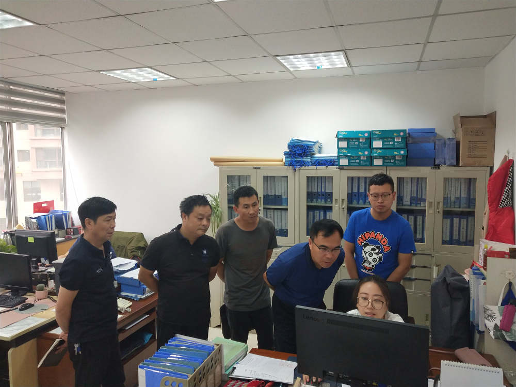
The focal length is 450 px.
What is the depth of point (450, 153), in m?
4.021
